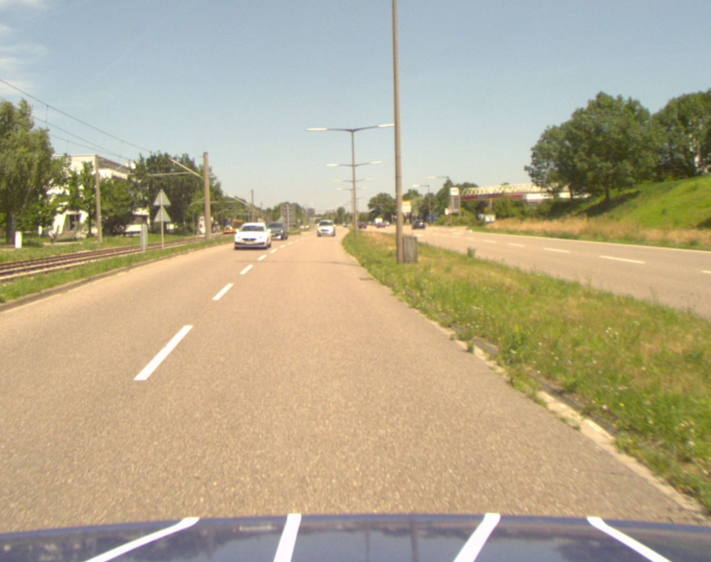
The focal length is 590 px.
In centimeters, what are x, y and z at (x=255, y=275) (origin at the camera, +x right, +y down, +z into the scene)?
(-316, -20, 1764)

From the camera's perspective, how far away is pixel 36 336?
8605 millimetres

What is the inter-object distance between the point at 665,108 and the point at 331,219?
3696 cm

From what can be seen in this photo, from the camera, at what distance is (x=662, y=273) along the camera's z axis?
1632 cm

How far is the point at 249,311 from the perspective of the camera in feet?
35.7

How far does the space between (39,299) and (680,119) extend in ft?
213

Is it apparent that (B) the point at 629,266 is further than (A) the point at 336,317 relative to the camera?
Yes

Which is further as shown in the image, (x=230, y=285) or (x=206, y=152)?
(x=206, y=152)

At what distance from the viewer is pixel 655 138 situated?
177 ft

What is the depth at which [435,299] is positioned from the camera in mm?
10764

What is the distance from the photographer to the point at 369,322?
971 centimetres

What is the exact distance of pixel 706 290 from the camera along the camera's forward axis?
1296 centimetres

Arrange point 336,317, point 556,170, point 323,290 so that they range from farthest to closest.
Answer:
point 556,170
point 323,290
point 336,317

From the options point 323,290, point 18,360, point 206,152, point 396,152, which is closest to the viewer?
point 18,360

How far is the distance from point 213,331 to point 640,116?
55.8 metres

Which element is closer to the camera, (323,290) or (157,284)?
(323,290)

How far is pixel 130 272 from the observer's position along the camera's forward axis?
18397mm

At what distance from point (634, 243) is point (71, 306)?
24.4 meters

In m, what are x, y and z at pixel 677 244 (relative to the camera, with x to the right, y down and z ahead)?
(12.90, -1.65, 25.47)

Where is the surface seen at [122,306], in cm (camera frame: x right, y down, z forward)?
(-475, 51, 1143)

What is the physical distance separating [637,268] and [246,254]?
16.4m

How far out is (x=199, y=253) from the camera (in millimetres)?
28152

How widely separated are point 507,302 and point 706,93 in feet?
206
